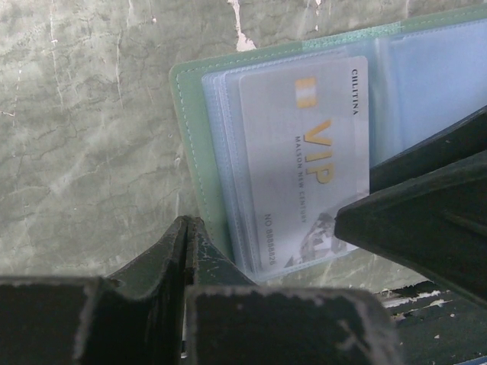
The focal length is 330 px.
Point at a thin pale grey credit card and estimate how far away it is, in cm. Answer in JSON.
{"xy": [304, 102], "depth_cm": 13.0}
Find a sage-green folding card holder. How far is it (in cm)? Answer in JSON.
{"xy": [433, 52], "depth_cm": 14.2}
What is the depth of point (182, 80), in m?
0.14
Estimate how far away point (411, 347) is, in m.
0.20
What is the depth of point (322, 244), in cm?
14.9
